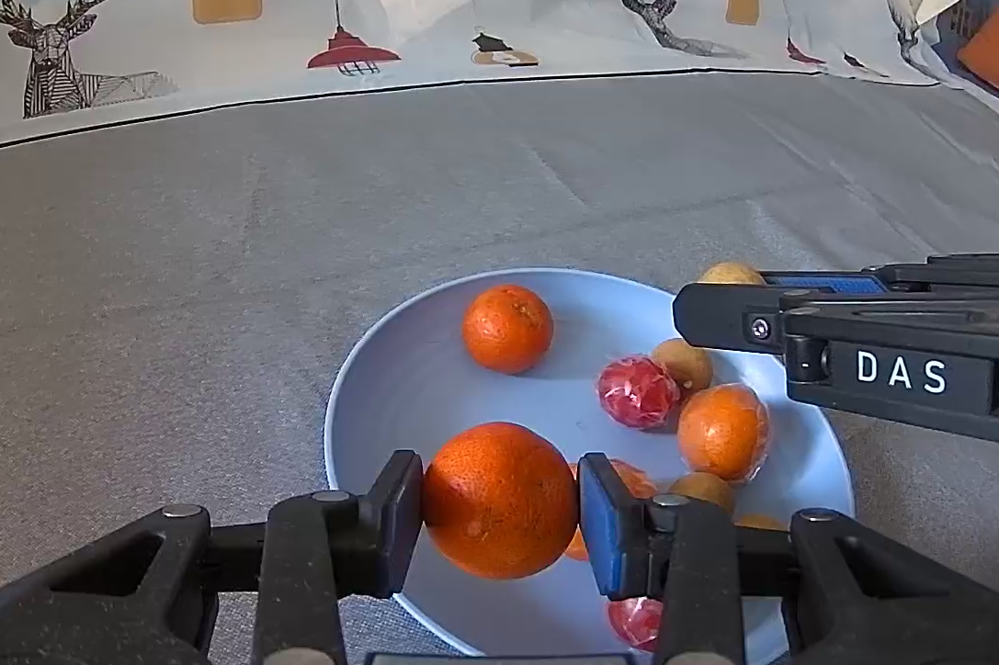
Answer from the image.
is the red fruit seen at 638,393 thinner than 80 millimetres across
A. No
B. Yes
B
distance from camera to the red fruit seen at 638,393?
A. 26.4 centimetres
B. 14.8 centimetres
A
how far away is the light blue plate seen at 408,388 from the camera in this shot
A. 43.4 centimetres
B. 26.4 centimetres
B
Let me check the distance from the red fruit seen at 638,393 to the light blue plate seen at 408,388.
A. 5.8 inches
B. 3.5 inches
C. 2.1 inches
B
